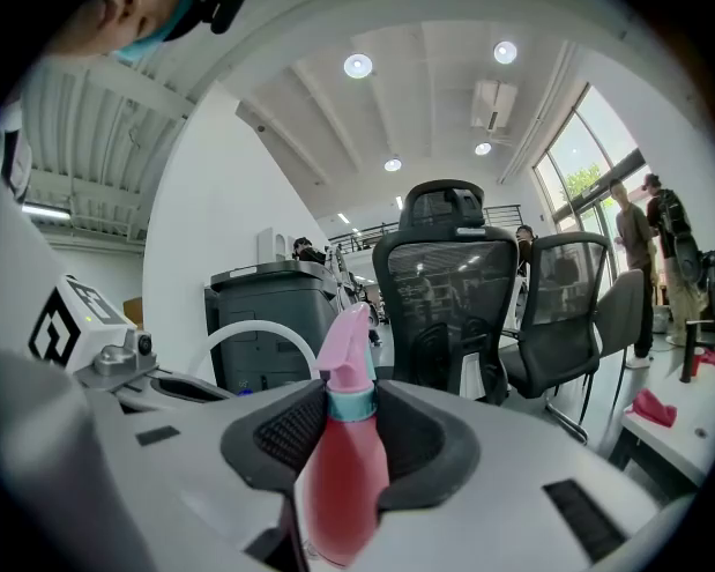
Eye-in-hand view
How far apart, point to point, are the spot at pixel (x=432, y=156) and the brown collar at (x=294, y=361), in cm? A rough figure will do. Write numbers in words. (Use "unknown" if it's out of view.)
unknown
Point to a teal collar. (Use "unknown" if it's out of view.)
(x=352, y=403)
